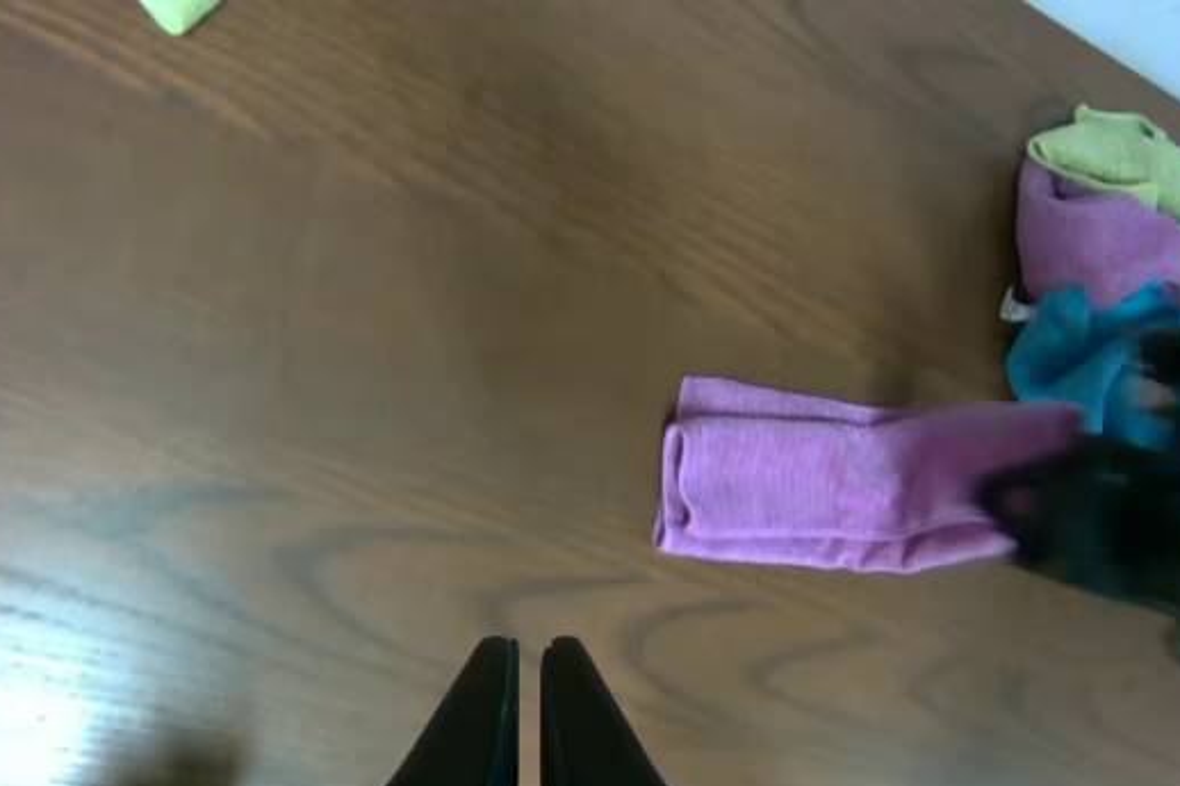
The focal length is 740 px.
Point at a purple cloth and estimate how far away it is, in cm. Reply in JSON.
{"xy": [809, 481], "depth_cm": 50.5}
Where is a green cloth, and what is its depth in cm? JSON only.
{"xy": [1108, 151], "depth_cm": 58.2}
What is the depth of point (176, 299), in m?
0.385
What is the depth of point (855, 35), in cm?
55.4
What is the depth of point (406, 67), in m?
0.433
